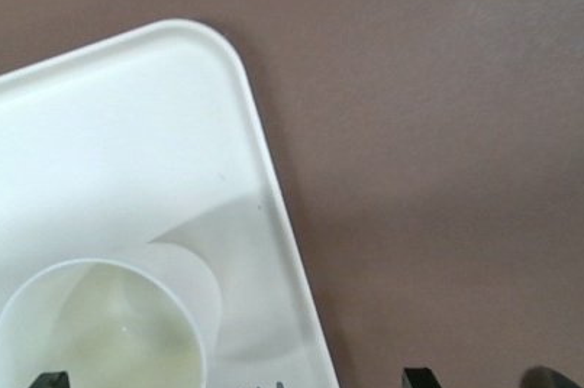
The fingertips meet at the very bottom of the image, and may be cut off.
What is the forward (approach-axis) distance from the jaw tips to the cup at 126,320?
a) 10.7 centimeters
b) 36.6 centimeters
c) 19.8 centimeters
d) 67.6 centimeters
a) 10.7 centimeters
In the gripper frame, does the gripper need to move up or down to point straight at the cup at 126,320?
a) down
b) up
a) down
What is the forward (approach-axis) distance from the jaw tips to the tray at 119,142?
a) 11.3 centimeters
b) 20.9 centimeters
a) 11.3 centimeters
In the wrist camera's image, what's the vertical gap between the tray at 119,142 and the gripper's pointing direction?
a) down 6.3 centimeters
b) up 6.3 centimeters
b) up 6.3 centimeters
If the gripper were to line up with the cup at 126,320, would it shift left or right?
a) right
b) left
b) left
